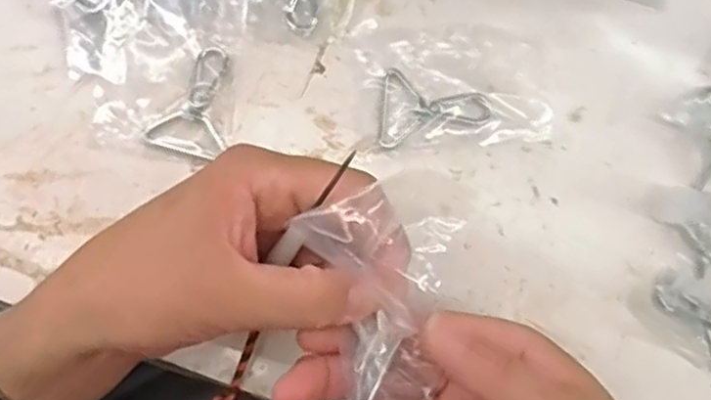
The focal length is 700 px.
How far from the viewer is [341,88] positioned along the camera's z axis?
15.82 inches

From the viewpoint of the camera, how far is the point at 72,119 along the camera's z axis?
39.7cm

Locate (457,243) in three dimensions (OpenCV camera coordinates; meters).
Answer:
(0.056, 0.023, 0.378)

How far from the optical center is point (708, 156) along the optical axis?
1.262 ft

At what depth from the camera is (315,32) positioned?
15.88 inches

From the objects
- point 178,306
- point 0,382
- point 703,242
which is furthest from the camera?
point 703,242

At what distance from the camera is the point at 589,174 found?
390mm

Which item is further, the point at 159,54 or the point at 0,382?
the point at 159,54

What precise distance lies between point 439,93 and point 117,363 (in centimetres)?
21.6

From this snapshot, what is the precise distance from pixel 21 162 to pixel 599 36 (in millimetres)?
339

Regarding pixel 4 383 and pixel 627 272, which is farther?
pixel 627 272

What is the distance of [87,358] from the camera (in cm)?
29.5

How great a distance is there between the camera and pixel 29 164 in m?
0.40

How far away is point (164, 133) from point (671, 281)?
0.927 feet

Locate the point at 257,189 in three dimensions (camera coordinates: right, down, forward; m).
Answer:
(-0.039, -0.004, 0.280)

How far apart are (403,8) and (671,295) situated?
218 mm

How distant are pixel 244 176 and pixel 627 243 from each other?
223 mm

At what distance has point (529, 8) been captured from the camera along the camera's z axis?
409 mm

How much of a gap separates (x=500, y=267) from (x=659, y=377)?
0.327ft

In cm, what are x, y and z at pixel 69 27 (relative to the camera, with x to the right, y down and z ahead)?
(-15.9, -9.7, 39.6)

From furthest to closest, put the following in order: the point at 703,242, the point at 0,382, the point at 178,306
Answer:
the point at 703,242 > the point at 0,382 > the point at 178,306

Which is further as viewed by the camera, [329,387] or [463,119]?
[463,119]

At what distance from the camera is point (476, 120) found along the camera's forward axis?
0.38m
